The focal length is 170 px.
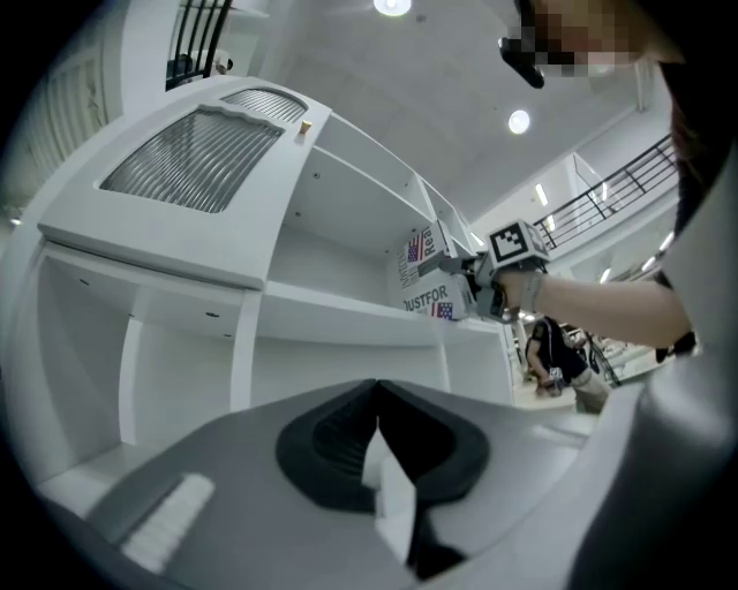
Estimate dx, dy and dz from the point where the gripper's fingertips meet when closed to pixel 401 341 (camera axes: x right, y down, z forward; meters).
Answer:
(0.075, 0.080, 0.362)

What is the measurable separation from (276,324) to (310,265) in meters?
0.249

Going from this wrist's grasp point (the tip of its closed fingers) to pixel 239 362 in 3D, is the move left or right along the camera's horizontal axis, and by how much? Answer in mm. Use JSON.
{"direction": "left", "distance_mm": 114}

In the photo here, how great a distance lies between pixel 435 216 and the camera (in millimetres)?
521

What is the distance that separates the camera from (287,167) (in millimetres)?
200

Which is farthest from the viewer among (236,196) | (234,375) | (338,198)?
(338,198)

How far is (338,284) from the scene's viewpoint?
49.4cm

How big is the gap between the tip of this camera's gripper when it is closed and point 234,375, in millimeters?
116

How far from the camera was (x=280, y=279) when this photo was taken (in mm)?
396

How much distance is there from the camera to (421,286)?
454 millimetres

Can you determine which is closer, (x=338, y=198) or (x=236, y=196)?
(x=236, y=196)

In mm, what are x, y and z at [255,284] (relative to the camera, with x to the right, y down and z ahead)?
(-104, -9, 138)

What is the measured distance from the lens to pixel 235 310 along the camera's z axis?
139 millimetres

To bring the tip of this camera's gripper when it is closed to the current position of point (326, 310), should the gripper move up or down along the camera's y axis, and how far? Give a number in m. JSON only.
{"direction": "up", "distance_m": 0.033}

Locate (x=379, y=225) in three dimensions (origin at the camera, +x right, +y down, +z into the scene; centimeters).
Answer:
(2.3, -20.2, 48.9)

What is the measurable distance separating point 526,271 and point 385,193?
1.131 ft

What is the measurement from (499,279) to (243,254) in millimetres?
345

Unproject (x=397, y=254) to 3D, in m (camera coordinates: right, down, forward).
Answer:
(0.087, -0.139, 0.593)

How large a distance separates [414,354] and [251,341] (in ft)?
1.820

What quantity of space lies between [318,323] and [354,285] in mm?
284

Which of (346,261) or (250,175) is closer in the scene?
(250,175)

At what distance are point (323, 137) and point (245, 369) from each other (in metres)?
0.691

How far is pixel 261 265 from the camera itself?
0.461 ft

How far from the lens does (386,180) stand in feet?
2.101

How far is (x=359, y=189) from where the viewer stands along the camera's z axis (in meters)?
0.378

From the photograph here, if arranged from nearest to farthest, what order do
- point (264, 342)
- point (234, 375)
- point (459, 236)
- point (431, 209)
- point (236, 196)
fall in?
point (234, 375), point (236, 196), point (264, 342), point (431, 209), point (459, 236)
